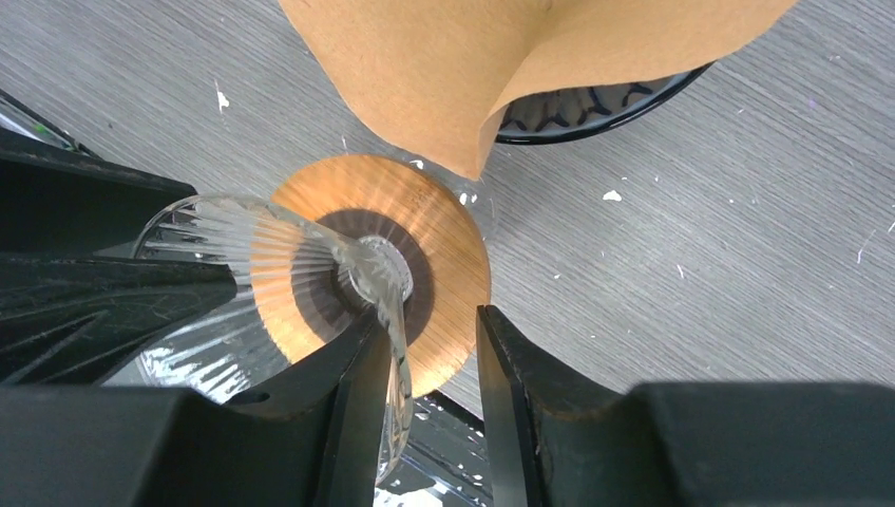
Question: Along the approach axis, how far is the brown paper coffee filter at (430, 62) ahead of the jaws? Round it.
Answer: Approx. 1 centimeter.

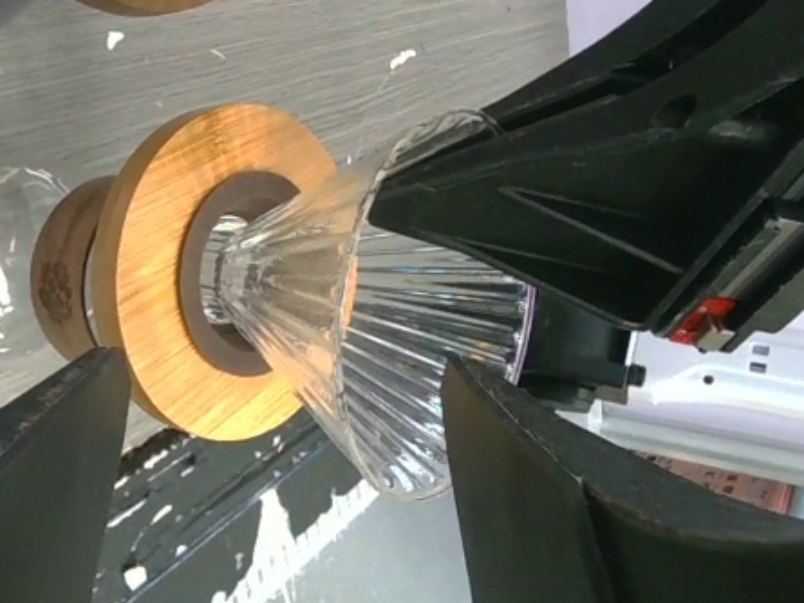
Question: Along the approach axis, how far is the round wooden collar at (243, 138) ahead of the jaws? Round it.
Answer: Approx. 9 centimeters.

